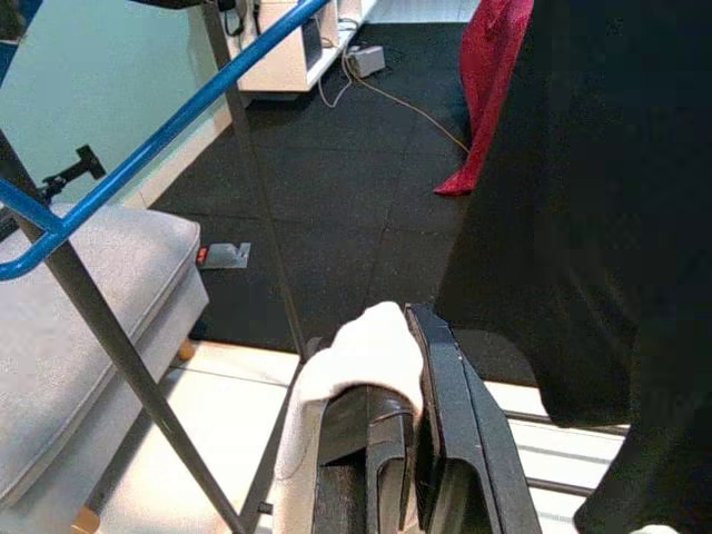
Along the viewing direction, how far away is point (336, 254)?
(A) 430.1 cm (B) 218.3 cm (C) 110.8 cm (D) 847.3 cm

C

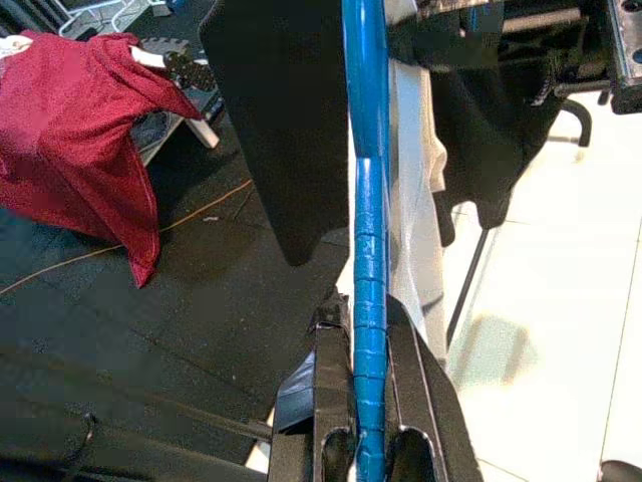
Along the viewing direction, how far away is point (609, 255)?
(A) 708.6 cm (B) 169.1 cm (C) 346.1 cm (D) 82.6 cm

D

